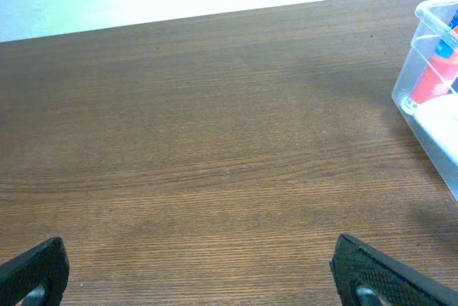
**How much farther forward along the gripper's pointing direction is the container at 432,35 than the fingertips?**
7.7 in.

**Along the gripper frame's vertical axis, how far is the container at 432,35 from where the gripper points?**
2.3 in up.

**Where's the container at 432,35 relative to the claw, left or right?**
Right.

